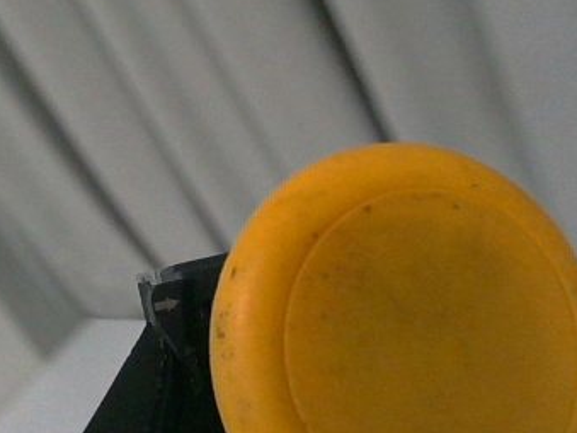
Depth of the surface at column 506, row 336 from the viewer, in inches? Estimated at 2.7 in.
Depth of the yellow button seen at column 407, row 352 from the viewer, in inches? Estimated at 2.6 in.
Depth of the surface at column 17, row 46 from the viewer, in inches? Estimated at 25.6 in.
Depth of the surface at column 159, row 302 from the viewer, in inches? Estimated at 3.3 in.
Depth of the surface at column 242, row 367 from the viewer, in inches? Estimated at 2.5 in.
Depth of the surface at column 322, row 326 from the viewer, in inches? Estimated at 2.6 in.
